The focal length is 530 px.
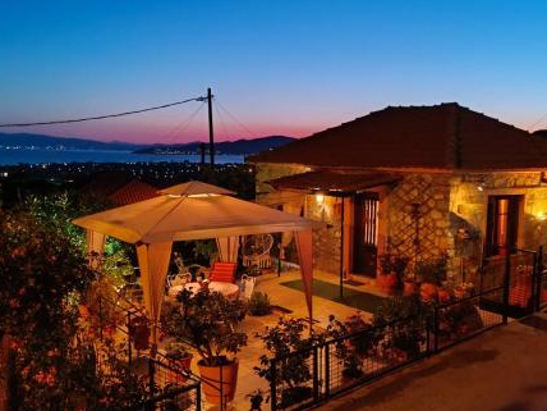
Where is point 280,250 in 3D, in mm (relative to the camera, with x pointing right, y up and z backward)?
(191, -1160, -13787)

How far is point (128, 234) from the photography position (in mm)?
7788

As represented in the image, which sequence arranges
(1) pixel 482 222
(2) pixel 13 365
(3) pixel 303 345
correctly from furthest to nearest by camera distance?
1. (1) pixel 482 222
2. (3) pixel 303 345
3. (2) pixel 13 365

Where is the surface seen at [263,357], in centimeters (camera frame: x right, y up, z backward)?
(-11, -183, -639)

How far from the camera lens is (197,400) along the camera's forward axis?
5.28 m

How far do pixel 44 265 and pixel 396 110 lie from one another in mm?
13665

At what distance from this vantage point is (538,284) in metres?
9.56

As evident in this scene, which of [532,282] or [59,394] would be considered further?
[532,282]

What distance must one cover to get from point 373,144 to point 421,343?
24.5 ft

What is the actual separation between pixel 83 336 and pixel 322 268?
789 centimetres

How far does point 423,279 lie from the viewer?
440 inches

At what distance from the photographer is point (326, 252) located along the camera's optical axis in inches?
559

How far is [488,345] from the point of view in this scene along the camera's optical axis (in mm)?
8189

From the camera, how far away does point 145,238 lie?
732 centimetres

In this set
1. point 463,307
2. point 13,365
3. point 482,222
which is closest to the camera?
point 13,365

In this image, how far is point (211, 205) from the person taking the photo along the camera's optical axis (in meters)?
8.83

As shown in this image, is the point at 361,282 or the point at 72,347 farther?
the point at 361,282

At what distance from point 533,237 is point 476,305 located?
4.19 m

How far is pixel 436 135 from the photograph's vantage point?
13406 mm

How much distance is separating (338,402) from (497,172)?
726 cm

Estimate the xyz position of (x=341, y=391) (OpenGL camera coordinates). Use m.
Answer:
(0.89, -2.40, -6.83)

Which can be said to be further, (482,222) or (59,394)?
(482,222)

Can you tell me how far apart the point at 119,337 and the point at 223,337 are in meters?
3.22
